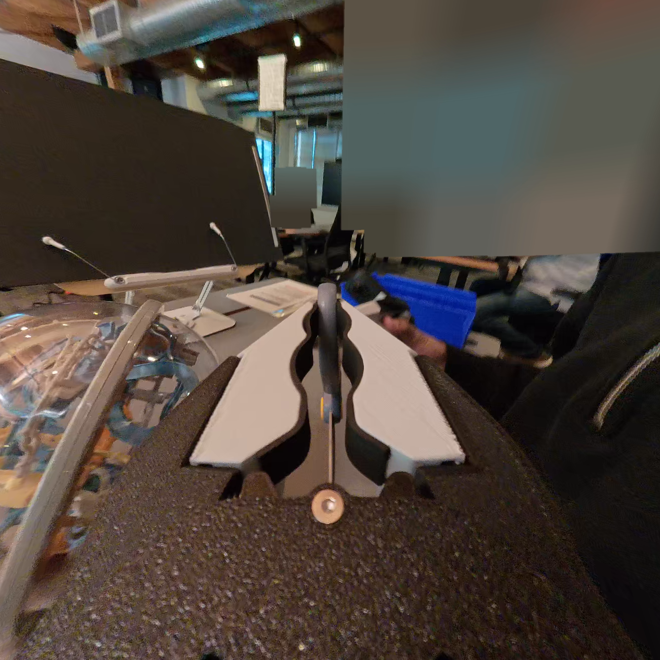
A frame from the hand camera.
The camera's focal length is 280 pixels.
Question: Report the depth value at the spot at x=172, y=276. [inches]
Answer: Roughly 18.4 inches

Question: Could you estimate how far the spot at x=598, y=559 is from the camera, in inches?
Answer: Roughly 6.4 inches

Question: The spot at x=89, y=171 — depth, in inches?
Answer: Roughly 16.1 inches

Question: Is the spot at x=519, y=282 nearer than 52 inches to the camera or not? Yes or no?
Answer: No

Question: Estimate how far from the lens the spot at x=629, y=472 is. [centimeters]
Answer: Roughly 16.5 centimeters

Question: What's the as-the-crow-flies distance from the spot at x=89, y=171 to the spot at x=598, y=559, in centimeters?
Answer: Roughly 67.7 centimeters

